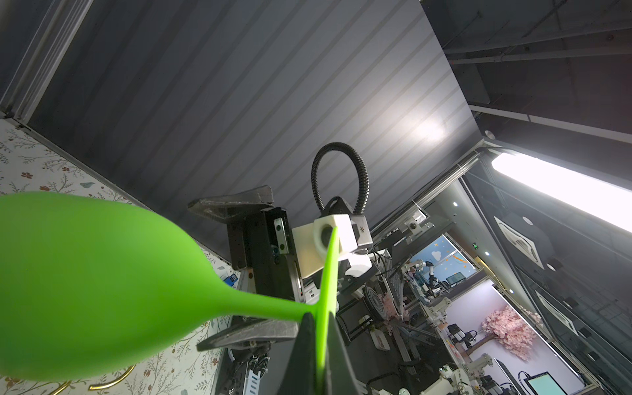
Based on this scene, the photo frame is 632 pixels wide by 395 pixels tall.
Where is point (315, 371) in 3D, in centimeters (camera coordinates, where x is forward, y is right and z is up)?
(6.7, 0.0, -4.9)

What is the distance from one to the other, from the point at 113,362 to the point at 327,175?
68.8 cm

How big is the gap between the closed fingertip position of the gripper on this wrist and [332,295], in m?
0.01

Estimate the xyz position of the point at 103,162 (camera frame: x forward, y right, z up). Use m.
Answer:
(0.662, -0.640, 0.100)

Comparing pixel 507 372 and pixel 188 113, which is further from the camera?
pixel 507 372

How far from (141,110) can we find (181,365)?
0.62m

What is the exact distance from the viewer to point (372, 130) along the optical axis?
702mm

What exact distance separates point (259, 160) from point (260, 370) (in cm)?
57.5

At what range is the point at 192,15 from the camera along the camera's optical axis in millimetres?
538

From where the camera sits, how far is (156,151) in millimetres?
663

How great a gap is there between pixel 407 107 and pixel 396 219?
14.51 inches

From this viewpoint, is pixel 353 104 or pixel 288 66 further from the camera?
pixel 353 104

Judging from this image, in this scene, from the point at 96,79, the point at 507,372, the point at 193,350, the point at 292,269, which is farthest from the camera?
the point at 507,372

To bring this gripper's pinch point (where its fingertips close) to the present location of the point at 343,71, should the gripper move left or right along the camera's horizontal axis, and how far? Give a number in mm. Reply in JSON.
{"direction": "right", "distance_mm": 78}

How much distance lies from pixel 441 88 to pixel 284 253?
703 mm

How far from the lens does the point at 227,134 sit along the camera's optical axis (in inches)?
26.08

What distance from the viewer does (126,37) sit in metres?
0.54

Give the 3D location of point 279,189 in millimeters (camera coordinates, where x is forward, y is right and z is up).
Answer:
(757, -125, 26)

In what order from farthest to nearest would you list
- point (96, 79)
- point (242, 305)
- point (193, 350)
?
1. point (96, 79)
2. point (193, 350)
3. point (242, 305)

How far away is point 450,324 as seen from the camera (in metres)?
3.06

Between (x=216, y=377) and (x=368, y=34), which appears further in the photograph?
(x=368, y=34)

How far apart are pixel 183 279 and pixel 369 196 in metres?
0.75

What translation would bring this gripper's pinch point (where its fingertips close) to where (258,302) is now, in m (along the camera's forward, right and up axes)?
(0.007, -0.026, 0.006)

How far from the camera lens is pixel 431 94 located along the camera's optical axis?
672 millimetres

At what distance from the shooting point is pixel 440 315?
8.960 ft

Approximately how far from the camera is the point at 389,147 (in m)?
0.73

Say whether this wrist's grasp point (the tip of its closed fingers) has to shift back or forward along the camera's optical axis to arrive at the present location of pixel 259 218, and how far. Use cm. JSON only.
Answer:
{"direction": "forward", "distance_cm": 15.4}
